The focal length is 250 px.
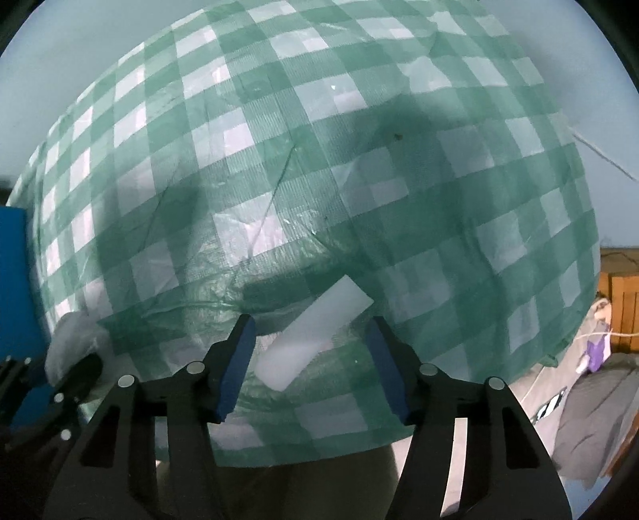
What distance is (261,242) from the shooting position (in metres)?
0.12

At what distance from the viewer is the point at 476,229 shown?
0.379 ft

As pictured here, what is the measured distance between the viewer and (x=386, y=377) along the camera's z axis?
0.274 feet

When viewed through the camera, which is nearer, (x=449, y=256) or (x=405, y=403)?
(x=405, y=403)

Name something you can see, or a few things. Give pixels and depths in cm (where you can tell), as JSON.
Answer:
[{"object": "floor", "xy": [550, 427]}, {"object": "blue box", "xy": [15, 281]}, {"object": "tablecloth", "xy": [439, 200], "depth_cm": 11.7}, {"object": "wooden crate", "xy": [618, 292]}, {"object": "white foam block", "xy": [316, 336], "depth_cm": 11.1}]

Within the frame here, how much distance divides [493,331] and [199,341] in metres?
0.18

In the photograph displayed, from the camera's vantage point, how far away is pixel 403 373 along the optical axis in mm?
73

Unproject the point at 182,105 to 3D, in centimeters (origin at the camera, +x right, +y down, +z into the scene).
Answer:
(-8.5, -10.3, 12.6)

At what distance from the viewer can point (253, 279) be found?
0.12 metres

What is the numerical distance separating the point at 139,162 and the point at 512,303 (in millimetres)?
261

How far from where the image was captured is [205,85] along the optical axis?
0.12m

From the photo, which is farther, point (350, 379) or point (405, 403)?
point (350, 379)

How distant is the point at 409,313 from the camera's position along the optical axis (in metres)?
0.12

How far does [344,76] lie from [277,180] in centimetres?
8.0

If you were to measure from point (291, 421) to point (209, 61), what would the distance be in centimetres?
24.7

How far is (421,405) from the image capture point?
0.06 meters

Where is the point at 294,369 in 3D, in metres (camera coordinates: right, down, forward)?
(-0.007, 0.054, 0.111)
